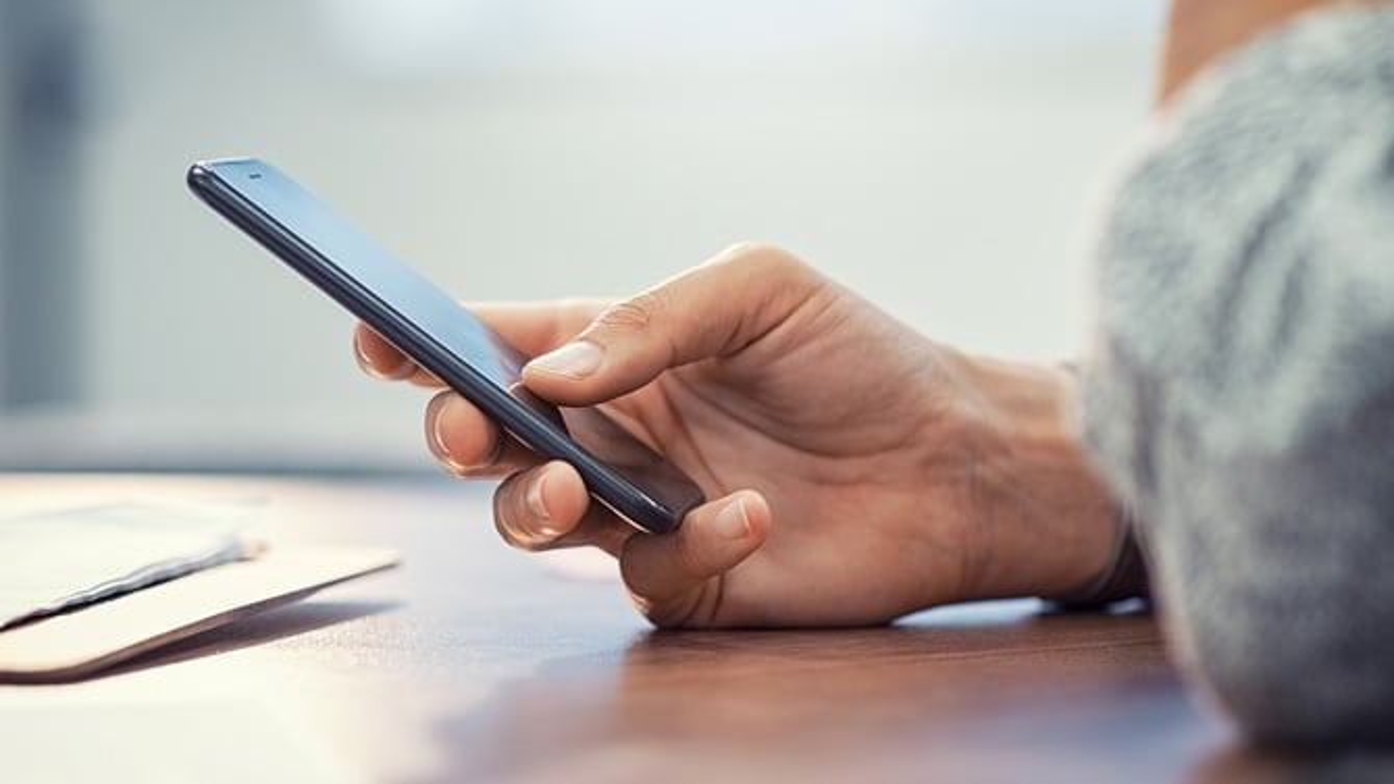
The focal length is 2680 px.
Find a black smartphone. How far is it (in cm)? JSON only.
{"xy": [442, 337], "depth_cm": 61.2}
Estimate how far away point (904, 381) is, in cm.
71.0
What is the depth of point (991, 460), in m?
0.724
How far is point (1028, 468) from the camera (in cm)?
73.0
